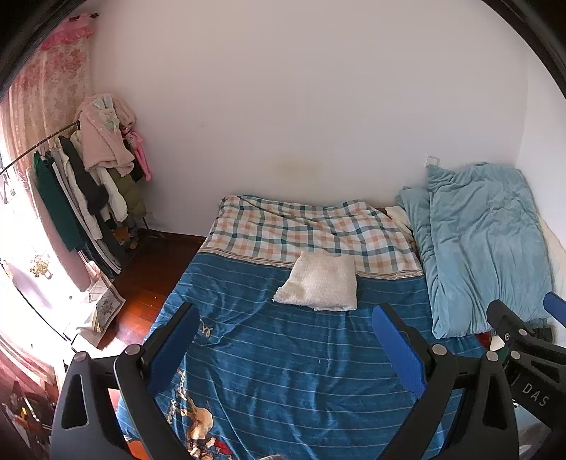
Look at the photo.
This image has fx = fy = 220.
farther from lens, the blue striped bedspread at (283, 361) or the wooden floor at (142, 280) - the wooden floor
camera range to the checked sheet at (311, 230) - 111 centimetres
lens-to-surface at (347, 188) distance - 120 centimetres
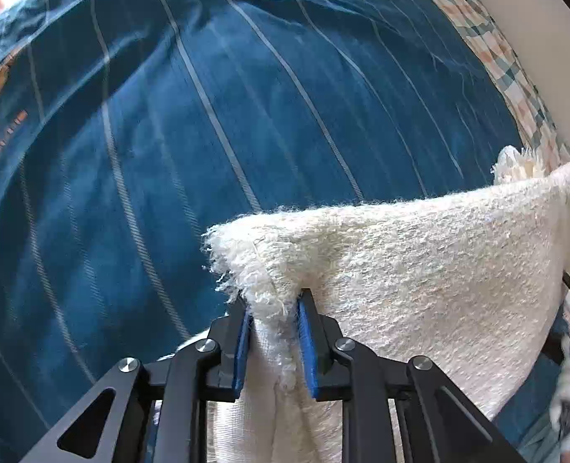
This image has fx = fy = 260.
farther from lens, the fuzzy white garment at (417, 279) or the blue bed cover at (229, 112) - the blue bed cover
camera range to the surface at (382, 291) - 13 centimetres
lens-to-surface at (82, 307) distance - 13 centimetres
